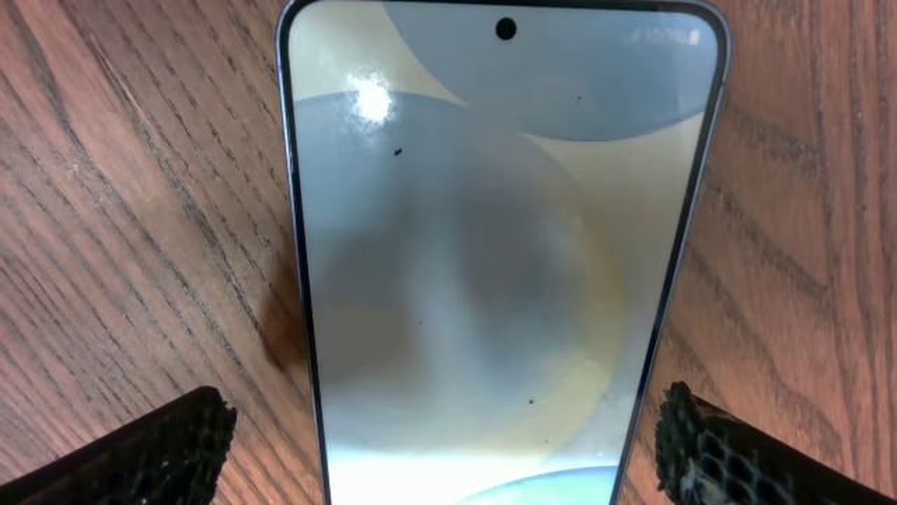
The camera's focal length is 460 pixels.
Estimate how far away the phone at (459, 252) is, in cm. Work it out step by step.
Real size ≈ 7.8 cm
Opposite edges: (297, 252), (683, 252)
Size in pixels = 683 − 297 = 386 px
Distance = focal length × real size ÷ size in pixels = 460 × 7.8 ÷ 386 = 9.3 cm
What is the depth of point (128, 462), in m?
0.068
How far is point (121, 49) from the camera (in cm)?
8.4
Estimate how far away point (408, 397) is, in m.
0.103
